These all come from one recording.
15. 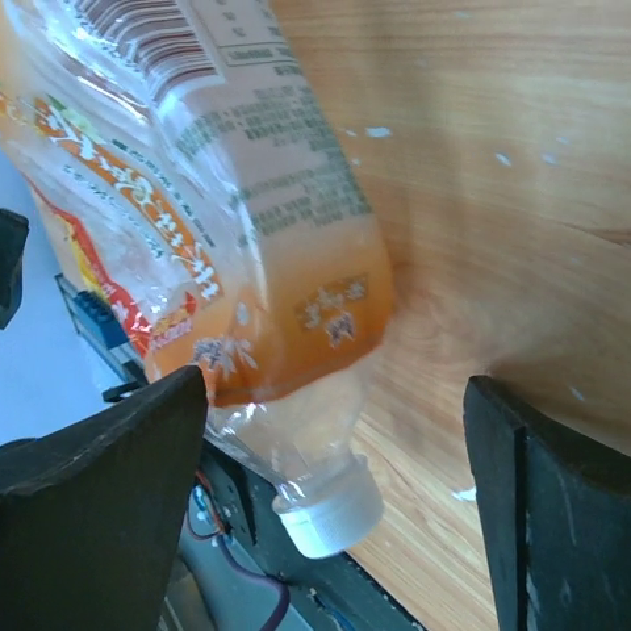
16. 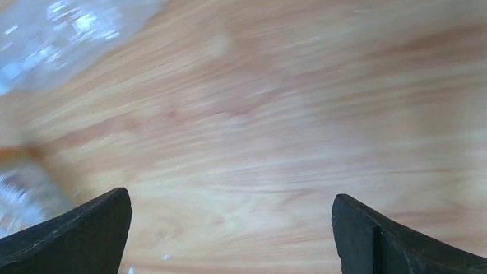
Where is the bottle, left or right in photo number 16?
left

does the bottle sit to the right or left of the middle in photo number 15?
left

